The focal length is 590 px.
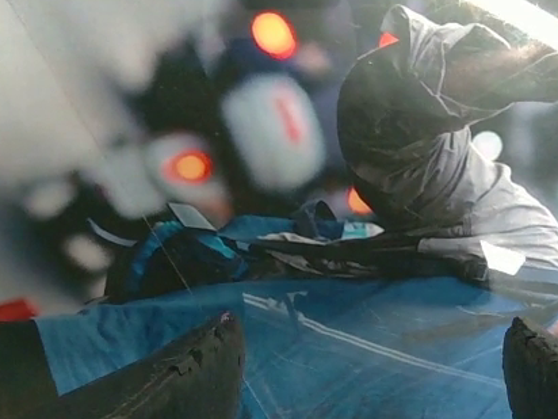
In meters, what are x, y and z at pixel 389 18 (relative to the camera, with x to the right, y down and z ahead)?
(0.024, -0.040, 0.125)

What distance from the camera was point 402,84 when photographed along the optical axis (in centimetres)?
13.0

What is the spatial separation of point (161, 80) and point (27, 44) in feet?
0.085

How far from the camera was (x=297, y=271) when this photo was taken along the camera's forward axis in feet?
0.483

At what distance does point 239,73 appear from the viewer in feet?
0.426

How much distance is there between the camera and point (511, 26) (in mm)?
125

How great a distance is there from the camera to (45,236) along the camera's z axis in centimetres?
14.4

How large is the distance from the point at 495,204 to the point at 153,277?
0.281ft

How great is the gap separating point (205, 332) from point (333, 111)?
56mm

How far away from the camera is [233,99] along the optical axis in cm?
13.2

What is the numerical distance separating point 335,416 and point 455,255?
0.059 metres

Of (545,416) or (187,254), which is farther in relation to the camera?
(187,254)

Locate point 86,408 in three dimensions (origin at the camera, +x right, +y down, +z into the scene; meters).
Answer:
(-0.028, 0.029, 0.090)

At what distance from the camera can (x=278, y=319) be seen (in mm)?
152

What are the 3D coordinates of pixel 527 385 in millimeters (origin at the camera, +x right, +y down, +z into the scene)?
(53, 38, 117)

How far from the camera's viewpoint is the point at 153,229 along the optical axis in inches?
5.64

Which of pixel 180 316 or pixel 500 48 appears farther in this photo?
pixel 180 316

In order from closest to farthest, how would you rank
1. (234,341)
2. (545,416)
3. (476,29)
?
(545,416) → (476,29) → (234,341)

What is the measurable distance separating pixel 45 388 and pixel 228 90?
0.300 feet

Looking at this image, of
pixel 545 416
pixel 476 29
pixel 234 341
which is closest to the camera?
pixel 545 416

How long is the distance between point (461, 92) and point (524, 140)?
20 mm

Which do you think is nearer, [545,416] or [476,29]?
[545,416]

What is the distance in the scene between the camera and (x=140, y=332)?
0.502ft
